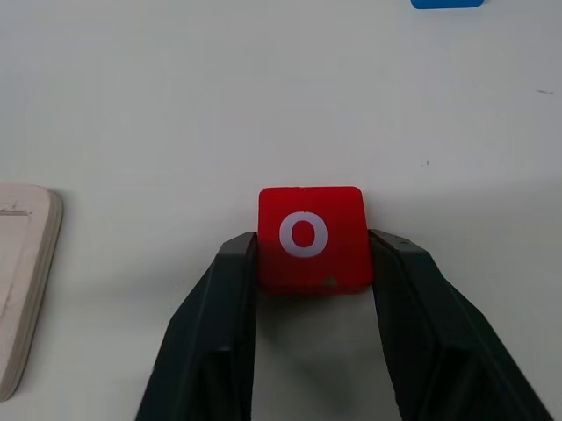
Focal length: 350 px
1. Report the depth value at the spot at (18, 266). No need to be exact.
About 10 cm.
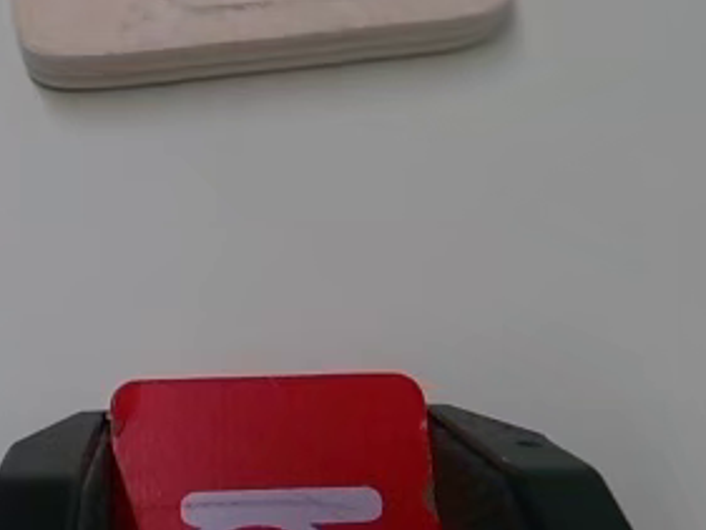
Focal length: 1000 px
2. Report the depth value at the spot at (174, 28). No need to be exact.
About 12 cm.
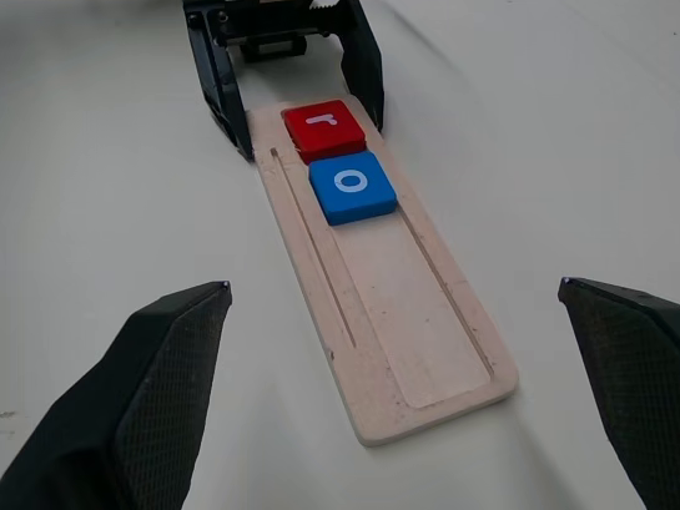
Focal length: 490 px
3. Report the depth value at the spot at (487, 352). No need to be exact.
About 18 cm.
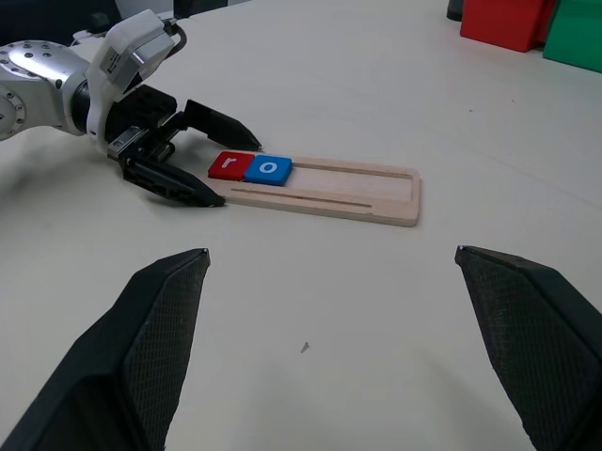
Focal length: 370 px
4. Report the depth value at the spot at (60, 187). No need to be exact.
About 31 cm.
